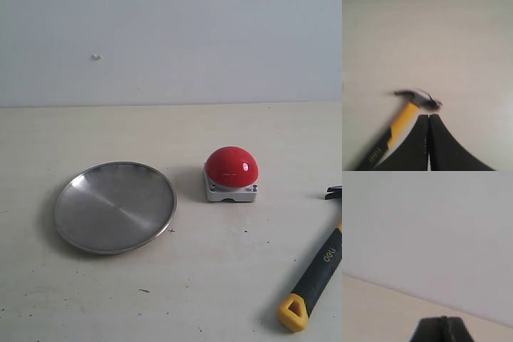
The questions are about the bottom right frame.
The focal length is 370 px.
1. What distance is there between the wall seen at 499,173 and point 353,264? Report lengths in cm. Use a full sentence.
Going straight from the wall seen at 499,173 to point 353,264 covers 32.7 centimeters.
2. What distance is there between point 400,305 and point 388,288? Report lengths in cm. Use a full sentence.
Going straight from point 400,305 to point 388,288 covers 6.1 centimeters.
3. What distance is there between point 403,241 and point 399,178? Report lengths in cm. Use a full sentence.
Going straight from point 403,241 to point 399,178 covers 11.6 centimeters.
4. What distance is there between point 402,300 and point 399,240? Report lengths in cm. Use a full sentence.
Going straight from point 402,300 to point 399,240 covers 11.2 centimeters.
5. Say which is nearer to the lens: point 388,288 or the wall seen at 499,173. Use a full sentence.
Of point 388,288 and the wall seen at 499,173, the lower depth value goes to the wall seen at 499,173.
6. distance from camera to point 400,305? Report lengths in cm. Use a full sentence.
In camera coordinates, point 400,305 has a depth of 66.8 centimeters.
